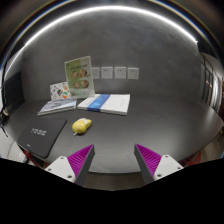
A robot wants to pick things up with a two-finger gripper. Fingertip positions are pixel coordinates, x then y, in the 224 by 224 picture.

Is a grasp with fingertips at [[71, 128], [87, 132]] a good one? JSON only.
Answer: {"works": true}

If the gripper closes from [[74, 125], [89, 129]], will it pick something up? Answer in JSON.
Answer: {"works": true}

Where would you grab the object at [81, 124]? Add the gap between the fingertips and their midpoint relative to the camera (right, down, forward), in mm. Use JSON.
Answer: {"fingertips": [[71, 127], [87, 131]], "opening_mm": 81, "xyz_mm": [-138, 75, 347]}

